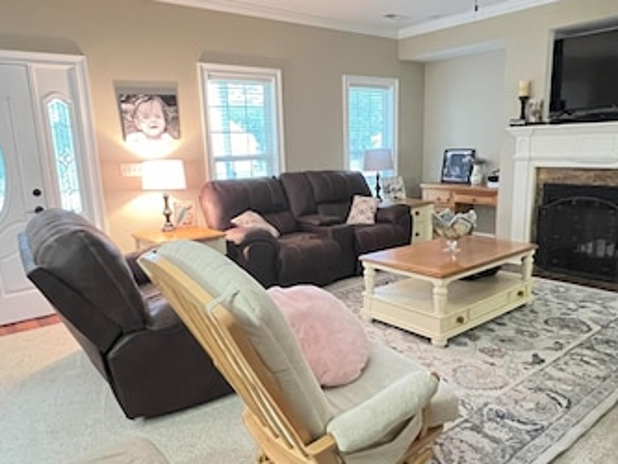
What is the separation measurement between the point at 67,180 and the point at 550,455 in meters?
3.91

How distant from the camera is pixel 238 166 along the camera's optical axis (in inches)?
195

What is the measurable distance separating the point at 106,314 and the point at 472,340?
2.19 meters

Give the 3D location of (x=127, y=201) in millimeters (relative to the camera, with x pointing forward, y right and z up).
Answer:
(4232, -1669, 266)

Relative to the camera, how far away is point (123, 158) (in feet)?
13.6

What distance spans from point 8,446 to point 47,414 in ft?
0.82

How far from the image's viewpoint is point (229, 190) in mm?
4440

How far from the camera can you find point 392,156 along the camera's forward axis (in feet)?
20.4

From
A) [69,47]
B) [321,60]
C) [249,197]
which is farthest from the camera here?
[321,60]

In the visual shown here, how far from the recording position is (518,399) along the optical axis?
2266mm

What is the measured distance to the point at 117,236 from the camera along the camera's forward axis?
166 inches

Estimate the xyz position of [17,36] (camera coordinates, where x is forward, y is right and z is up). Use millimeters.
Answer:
(3573, -2219, 1477)

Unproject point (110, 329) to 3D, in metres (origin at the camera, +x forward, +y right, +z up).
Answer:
(2.10, -0.91, -0.46)

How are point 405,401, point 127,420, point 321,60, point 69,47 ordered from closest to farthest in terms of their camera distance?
1. point 405,401
2. point 127,420
3. point 69,47
4. point 321,60

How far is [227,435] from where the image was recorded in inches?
83.6

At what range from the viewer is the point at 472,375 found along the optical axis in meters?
2.51

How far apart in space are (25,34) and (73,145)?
868mm

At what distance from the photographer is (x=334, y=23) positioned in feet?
17.6

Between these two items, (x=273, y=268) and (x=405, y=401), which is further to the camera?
(x=273, y=268)

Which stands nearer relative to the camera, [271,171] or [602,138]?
[602,138]

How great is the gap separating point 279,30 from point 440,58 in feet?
7.79

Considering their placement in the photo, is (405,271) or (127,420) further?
(405,271)

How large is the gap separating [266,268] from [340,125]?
2553 mm
